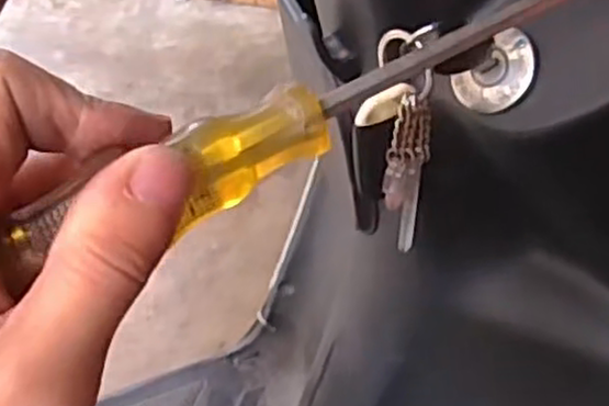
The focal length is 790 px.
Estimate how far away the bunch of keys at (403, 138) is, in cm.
32.9
